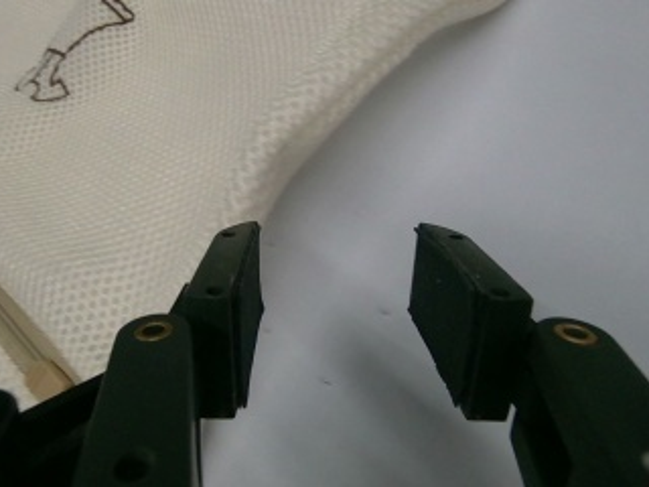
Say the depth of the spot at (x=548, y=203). Around 147 millimetres.
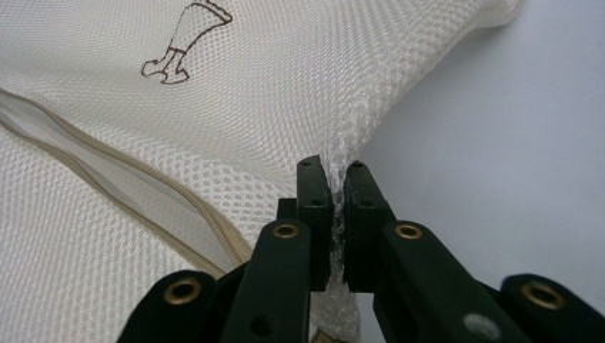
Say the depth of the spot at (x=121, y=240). Around 135 millimetres.
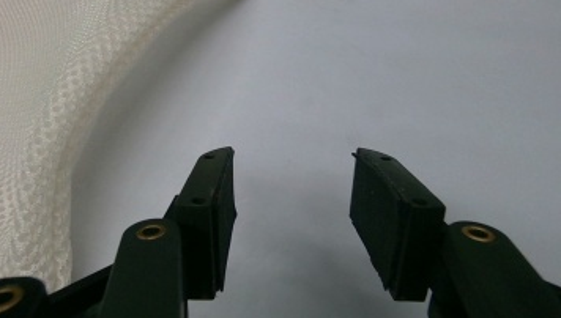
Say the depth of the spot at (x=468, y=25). Around 192 millimetres.
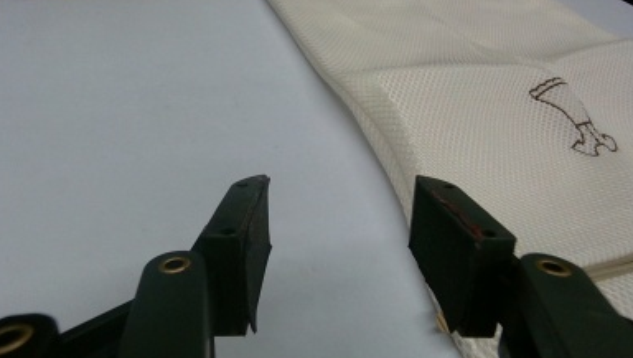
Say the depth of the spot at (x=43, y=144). Around 205 millimetres.
